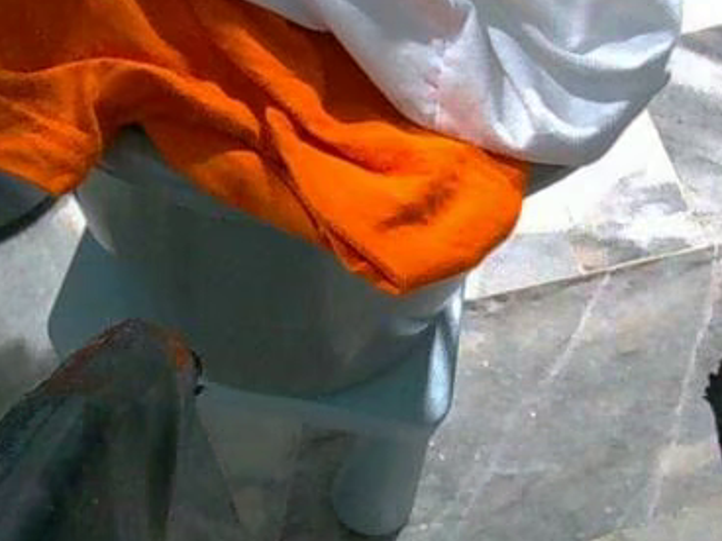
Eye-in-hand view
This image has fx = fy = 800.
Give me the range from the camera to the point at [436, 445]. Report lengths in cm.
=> 83.5 centimeters
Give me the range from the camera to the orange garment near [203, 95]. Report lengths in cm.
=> 26.8 centimeters
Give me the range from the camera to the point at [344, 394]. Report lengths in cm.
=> 56.7 centimeters
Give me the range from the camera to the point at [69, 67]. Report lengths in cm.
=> 26.2 centimeters
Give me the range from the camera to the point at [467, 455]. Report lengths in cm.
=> 83.5 centimeters
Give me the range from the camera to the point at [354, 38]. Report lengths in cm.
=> 27.8 centimeters
